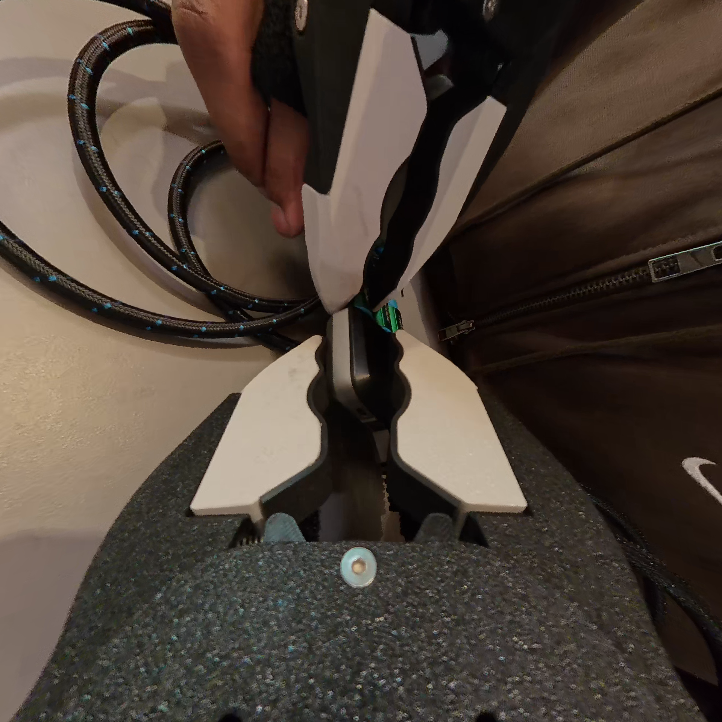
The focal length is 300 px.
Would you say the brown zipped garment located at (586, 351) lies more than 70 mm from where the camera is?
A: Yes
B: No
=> A
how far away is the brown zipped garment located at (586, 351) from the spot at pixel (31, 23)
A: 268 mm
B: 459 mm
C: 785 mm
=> A
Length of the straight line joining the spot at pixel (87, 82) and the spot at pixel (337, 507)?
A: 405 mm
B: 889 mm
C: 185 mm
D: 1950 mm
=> C
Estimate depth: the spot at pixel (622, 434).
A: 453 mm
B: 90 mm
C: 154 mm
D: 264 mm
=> C
